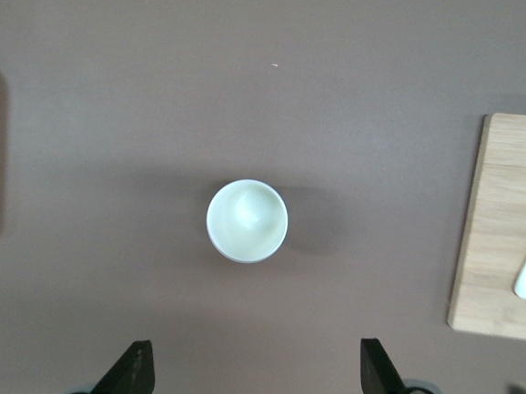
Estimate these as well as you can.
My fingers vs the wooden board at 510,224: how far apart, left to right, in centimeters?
right by 25.8
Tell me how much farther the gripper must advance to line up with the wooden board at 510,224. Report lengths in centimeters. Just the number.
20.9
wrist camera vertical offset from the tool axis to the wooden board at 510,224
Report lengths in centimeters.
up by 2.7
